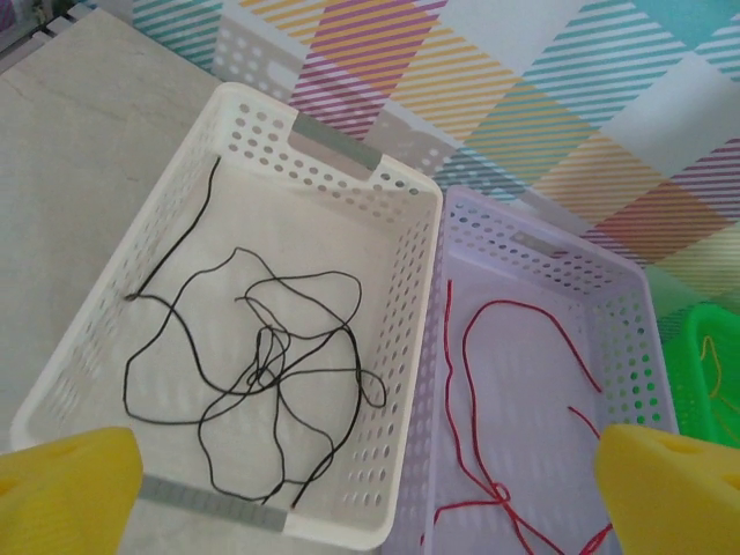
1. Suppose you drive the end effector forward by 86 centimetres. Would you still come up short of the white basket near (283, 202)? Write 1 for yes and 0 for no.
0
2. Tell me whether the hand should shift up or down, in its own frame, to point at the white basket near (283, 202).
Move down.
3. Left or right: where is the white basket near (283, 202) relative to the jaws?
Pretty sure it's left.
